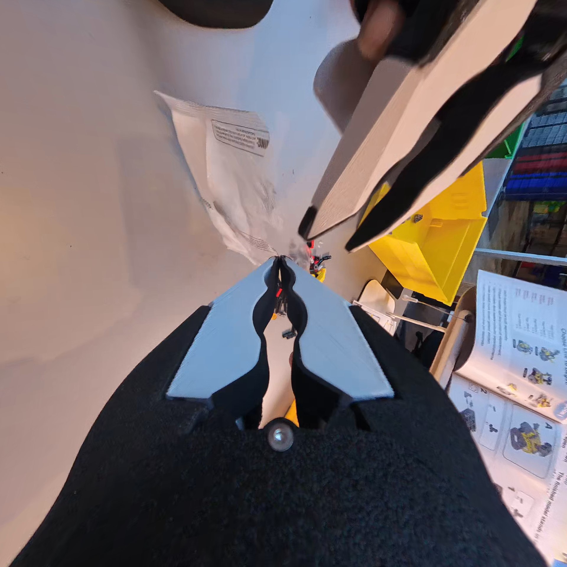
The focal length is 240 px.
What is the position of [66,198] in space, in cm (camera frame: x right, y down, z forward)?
(-15.1, -5.9, 16.6)

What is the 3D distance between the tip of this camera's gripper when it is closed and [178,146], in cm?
14.3

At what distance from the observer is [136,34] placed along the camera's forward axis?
168 mm

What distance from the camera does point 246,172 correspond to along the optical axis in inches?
8.71

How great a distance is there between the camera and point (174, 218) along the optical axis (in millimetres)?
213

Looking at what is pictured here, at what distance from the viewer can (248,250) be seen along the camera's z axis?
0.245 metres

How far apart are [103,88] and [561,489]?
619mm

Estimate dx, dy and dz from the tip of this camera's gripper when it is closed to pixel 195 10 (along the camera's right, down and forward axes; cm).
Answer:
(-6.5, -18.8, 2.4)

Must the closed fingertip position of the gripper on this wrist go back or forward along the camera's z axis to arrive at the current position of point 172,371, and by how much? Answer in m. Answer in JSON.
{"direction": "back", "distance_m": 0.083}

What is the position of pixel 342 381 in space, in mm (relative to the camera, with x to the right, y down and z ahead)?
(17, 28, 68)

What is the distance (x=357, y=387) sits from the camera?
2.59 inches

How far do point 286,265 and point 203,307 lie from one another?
0.047 metres

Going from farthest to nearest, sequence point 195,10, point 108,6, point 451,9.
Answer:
1. point 195,10
2. point 108,6
3. point 451,9

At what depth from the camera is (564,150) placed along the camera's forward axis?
11.415ft

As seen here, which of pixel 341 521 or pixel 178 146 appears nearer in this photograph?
pixel 341 521

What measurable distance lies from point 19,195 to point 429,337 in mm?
2243

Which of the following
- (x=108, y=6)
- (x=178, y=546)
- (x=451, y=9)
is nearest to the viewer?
(x=178, y=546)

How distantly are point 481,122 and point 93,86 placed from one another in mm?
229

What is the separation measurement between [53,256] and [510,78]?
0.269 meters

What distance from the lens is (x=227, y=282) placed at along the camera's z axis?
26.4 cm

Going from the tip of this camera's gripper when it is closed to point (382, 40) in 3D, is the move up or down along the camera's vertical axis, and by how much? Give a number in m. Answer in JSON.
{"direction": "up", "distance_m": 0.065}

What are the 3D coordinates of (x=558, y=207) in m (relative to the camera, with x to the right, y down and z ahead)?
(5.160, -1.421, 4.462)

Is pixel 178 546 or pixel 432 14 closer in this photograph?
pixel 178 546

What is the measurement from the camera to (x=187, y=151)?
20.1cm

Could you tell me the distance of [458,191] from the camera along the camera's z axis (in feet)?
1.549

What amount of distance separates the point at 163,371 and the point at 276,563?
0.166ft

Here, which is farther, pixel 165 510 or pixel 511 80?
pixel 511 80
